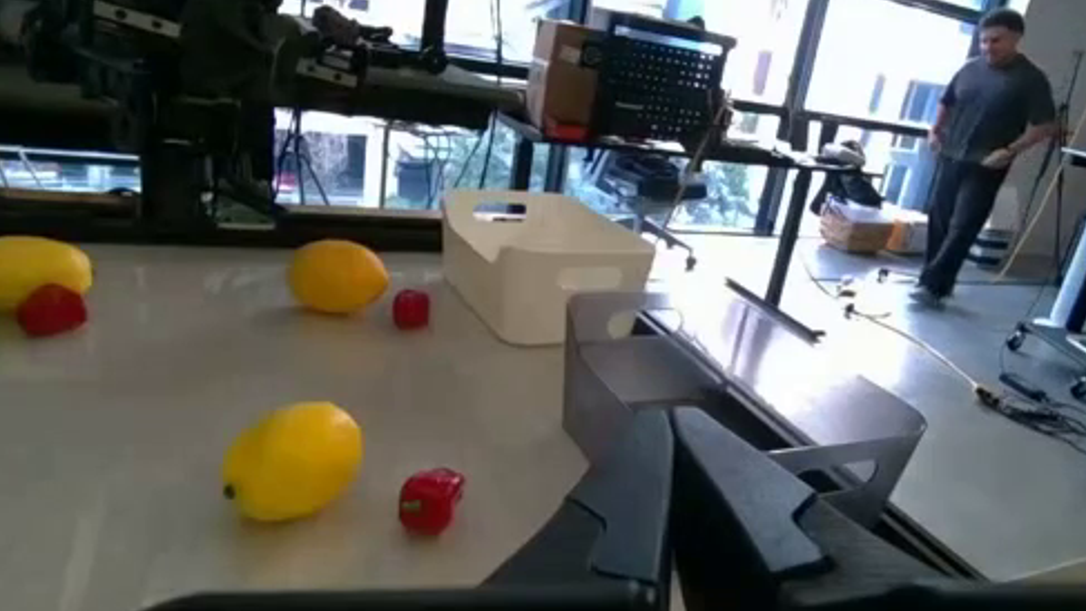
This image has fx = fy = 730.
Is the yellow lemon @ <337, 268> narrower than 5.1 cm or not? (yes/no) no
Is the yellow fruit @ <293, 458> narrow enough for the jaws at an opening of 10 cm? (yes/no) yes
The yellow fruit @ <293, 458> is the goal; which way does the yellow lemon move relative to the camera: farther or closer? closer
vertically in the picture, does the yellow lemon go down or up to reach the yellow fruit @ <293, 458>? down
